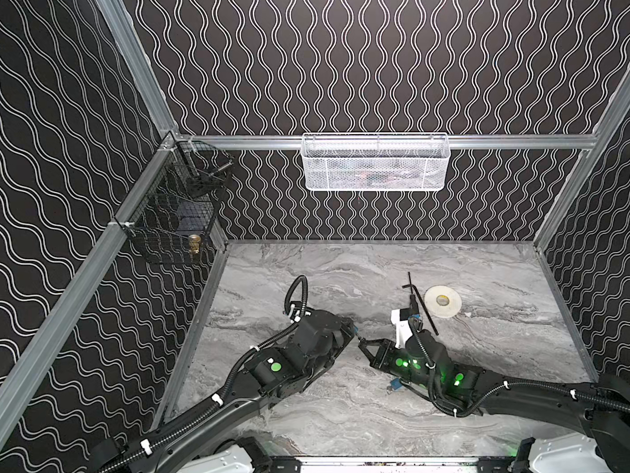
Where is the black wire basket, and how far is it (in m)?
(170, 221), 0.950 m
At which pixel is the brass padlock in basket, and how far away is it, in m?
(194, 238), 0.824 m
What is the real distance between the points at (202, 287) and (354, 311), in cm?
53.6
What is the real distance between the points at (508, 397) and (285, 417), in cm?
55.5
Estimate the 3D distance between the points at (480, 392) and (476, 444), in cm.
32.4
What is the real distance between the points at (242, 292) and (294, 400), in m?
0.410
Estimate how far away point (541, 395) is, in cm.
50.4
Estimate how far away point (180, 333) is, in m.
1.001
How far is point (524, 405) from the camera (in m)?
0.509
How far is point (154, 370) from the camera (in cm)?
87.5
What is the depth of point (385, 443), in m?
0.806
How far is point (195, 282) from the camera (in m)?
1.087
